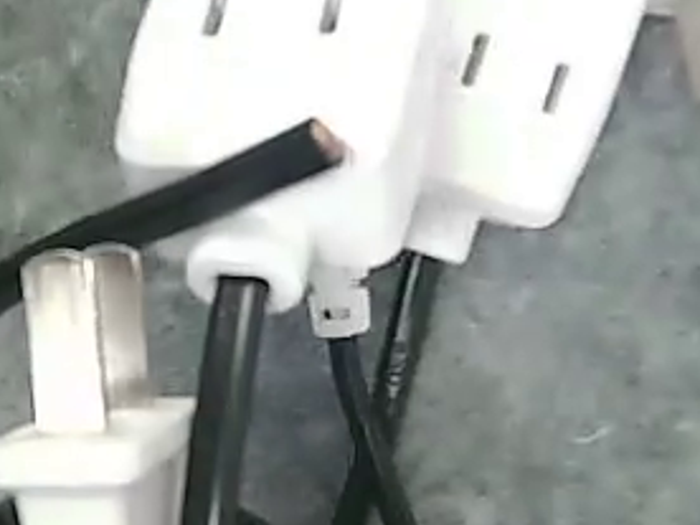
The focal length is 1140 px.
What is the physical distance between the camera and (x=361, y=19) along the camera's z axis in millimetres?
125

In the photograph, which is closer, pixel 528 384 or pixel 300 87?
pixel 300 87

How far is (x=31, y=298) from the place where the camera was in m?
0.104

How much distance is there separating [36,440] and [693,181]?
4.59 inches

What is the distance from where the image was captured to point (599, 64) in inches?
6.37

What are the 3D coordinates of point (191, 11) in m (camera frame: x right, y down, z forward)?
(-0.018, -0.028, 0.129)

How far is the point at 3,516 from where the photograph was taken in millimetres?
114

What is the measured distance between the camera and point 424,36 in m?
0.127

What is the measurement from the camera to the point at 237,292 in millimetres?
115

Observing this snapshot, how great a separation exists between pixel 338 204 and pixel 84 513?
0.135 feet

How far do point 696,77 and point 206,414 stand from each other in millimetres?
96

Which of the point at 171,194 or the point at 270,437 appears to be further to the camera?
the point at 270,437

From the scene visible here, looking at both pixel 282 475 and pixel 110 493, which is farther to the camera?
pixel 282 475

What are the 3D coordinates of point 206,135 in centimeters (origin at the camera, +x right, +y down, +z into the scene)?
(-1.5, -1.4, 12.2)

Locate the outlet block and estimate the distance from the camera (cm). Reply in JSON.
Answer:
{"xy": [290, 36], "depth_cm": 12.5}

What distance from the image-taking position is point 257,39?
126 millimetres

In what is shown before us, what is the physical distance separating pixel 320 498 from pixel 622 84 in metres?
0.077

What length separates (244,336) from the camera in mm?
113
